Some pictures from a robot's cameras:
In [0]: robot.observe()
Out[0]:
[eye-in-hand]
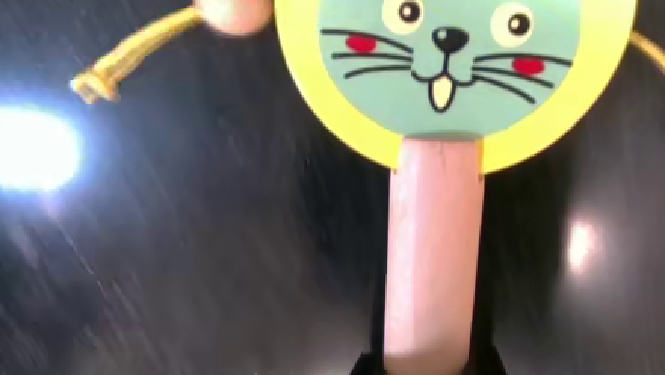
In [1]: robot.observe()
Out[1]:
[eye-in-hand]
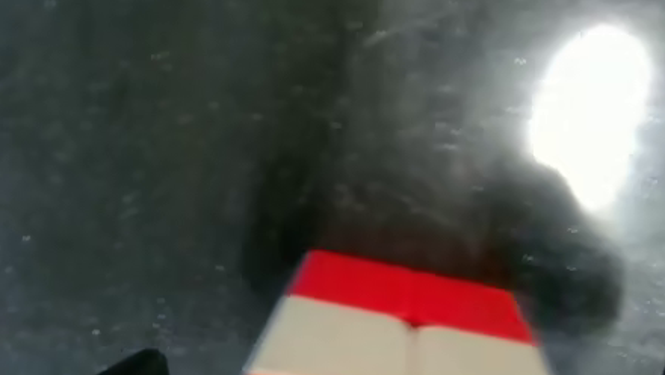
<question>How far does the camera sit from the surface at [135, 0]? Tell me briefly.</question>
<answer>Roughly 116 millimetres.</answer>
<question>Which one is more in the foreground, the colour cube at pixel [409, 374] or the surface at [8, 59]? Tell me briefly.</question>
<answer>Pretty sure it's the colour cube at pixel [409, 374].</answer>
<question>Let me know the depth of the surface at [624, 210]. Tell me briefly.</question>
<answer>The camera is 108 millimetres from the surface at [624, 210].</answer>
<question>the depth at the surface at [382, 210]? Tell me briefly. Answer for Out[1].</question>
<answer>The depth is 117 millimetres.</answer>
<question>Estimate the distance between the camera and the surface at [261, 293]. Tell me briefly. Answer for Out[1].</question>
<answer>About 126 millimetres from the camera.</answer>
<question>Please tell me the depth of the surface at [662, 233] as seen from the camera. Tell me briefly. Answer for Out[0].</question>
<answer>Maybe 82 millimetres.</answer>
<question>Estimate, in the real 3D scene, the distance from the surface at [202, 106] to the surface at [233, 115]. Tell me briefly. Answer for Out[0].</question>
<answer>Approximately 6 millimetres.</answer>
